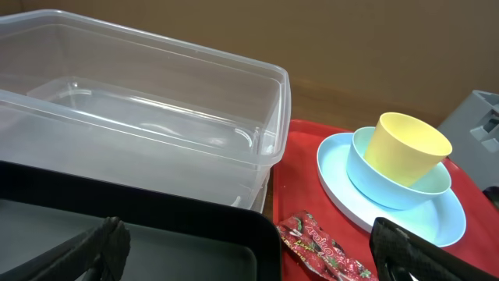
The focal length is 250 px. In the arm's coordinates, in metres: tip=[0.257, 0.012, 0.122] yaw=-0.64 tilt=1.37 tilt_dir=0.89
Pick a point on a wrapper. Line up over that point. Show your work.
Wrapper: at (320, 246)
Going straight down, the gripper lands: below the image
Gap right in the image ≈ 0.097 m
Gap up in the image ≈ 0.076 m
Image right, in the arm's axes = (cos(yaw), sin(yaw)) = (cos(-0.64), sin(-0.64)) = (0.802, -0.597)
Image up, in the arm's axes = (-sin(yaw), cos(yaw)) = (0.597, 0.802)
Move = gap right × image right + gap up × image up = 0.097 × (0.802, -0.597) + 0.076 × (0.597, 0.802) = (0.123, 0.003) m
Target = tip + move = (0.257, 0.012) + (0.123, 0.003) = (0.380, 0.015) m
Length of the move = √(0.123² + 0.003²) = 0.123 m
Already lined up (within 0.02 m)? 0.123 ≥ 0.02, so no
